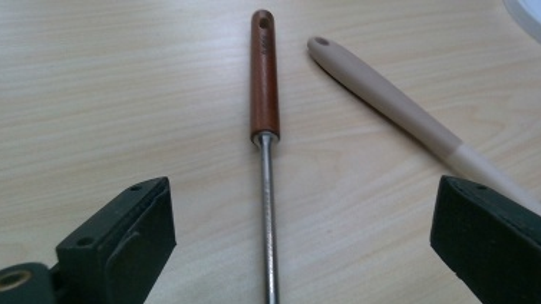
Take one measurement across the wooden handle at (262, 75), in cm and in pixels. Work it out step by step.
Actual size ≈ 1.5 cm
Edge pixels: (251, 75), (276, 75)
Apparent size = 276 − 251 = 25 px
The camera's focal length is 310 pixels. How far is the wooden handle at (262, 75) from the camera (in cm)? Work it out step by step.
Depth = focal length × actual size ÷ apparent size = 310 × 1.5 ÷ 25 = 18.6 cm
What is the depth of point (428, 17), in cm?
29.3
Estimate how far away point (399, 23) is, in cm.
28.2
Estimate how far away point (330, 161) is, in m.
0.189
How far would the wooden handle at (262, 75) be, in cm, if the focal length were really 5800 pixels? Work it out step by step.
Depth = focal length × actual size ÷ apparent size = 5800 × 1.5 ÷ 25 = 348.0 cm
